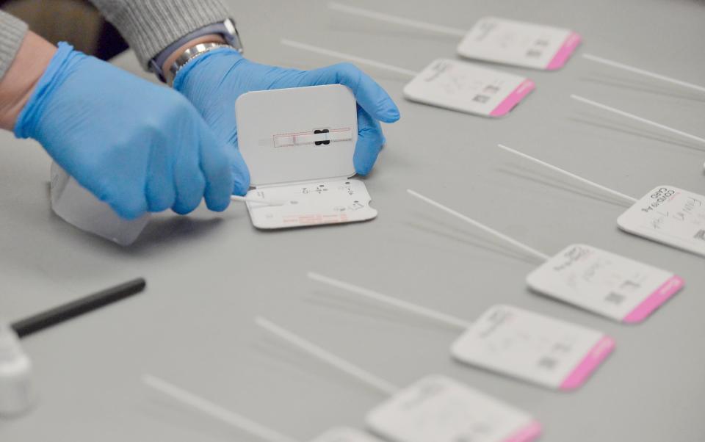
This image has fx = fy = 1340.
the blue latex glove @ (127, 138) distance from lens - 856 millimeters
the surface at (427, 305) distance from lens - 829 millimeters
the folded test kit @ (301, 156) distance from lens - 938 millimeters
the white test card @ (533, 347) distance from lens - 776 millimeters
